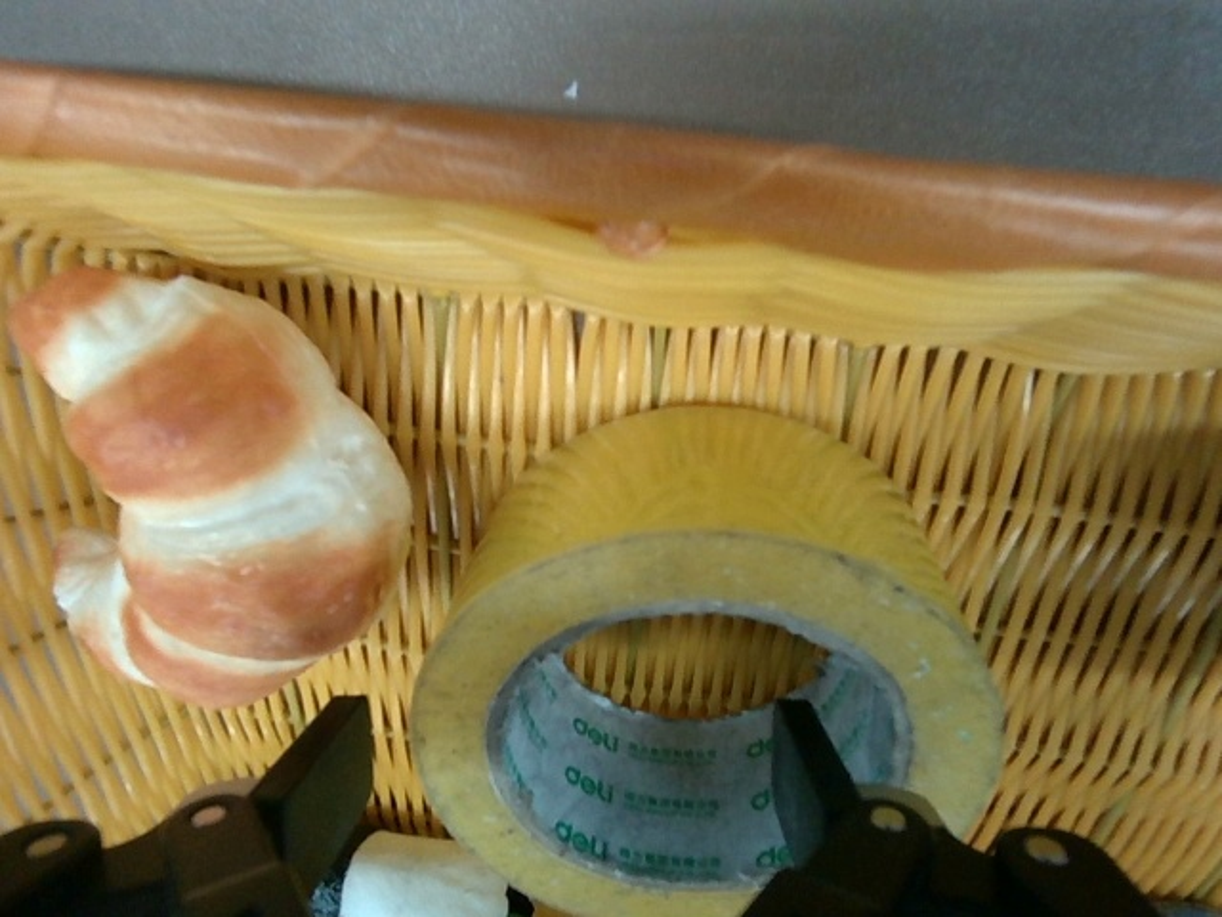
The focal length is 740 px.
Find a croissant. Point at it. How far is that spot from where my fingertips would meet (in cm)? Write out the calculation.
Where the fingertips would meet: at (570, 746), depth ≈ 16.4 cm
Croissant: at (220, 488), depth ≈ 12.7 cm
Forward = object depth - fingertip depth = 12.7 - 16.4 = -3.7 cm
Right of the fingertips ≈ -5.8 cm
Down from the fingertips ≈ -5.9 cm
Distance = √(forward² + right² + down²) = √((-3.7)² + (-5.8)² + (-5.9)²) = 9.1 cm
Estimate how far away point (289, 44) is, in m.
0.14
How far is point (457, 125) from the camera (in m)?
0.09
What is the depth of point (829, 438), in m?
0.16
